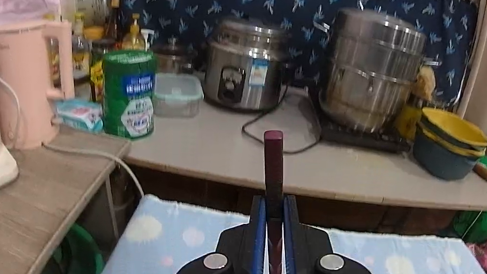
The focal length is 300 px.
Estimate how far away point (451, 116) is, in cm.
84.4
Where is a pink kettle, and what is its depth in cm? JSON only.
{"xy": [32, 84], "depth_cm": 41.4}
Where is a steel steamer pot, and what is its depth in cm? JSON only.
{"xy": [371, 69], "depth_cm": 72.5}
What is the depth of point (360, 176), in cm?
68.0
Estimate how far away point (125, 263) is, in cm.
35.1
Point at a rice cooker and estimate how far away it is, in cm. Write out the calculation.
Pixel: (247, 69)
Opposite edges: (235, 110), (254, 23)
Apparent size = √((254 - 235)² + (110 - 23)²) = 89 px
Actual size ≈ 25.1 cm
Distance = focal length × actual size / apparent size = 300 × 25.1 / 89 = 84.6 cm
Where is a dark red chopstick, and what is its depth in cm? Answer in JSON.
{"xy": [273, 166], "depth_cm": 10.8}
